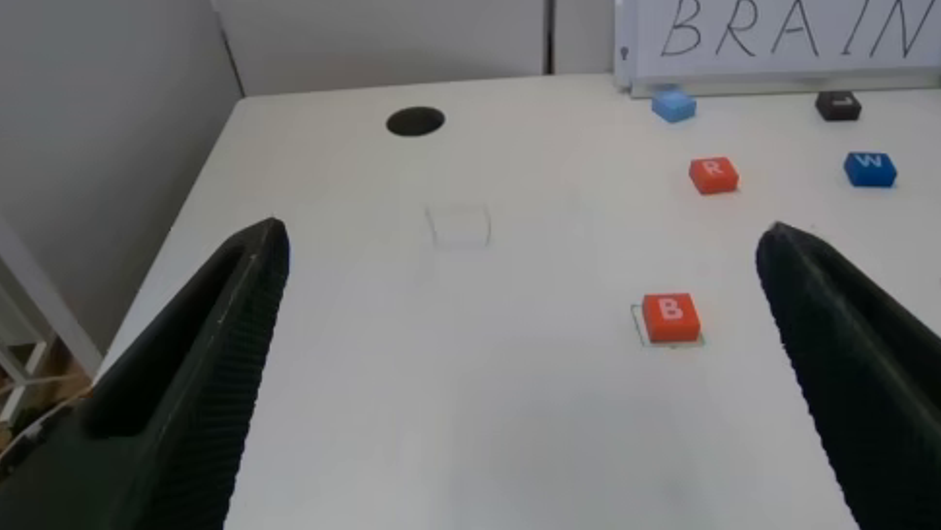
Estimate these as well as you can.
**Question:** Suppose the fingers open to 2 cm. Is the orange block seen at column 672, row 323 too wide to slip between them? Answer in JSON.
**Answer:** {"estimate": true}

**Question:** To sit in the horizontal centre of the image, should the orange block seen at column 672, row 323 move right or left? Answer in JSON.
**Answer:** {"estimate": "left"}

